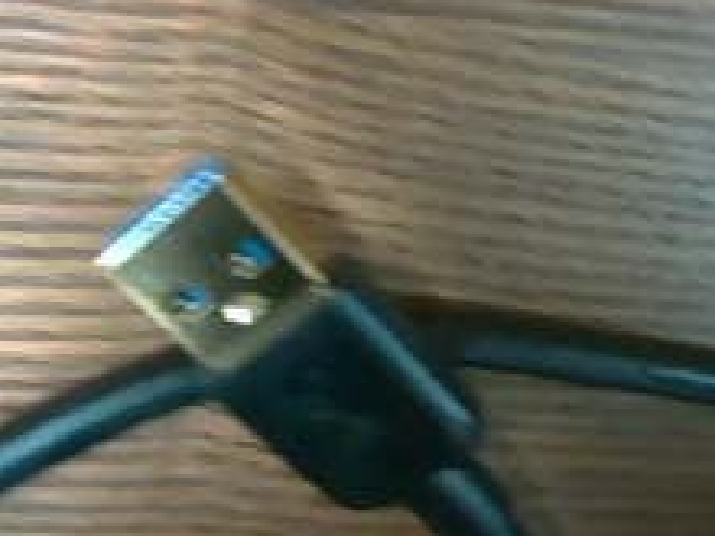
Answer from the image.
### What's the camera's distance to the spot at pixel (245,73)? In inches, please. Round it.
About 4 inches

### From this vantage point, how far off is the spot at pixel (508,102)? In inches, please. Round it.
About 4 inches

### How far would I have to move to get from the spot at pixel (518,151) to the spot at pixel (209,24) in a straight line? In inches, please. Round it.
About 1 inch

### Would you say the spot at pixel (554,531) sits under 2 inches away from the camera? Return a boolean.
False

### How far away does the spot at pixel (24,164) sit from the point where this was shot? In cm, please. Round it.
About 9 centimeters

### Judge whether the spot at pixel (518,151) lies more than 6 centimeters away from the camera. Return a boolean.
True

